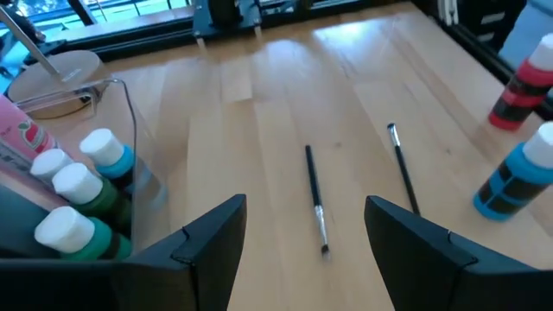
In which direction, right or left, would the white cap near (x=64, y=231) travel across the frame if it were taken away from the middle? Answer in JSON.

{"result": "left"}

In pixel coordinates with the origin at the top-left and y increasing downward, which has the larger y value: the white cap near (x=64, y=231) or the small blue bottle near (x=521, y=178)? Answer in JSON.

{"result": "the white cap"}

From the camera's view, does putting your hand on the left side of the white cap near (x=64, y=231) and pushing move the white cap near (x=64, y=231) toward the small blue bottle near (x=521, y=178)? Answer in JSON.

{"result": "yes"}

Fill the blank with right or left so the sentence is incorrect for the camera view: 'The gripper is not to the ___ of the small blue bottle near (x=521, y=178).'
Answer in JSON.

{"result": "left"}

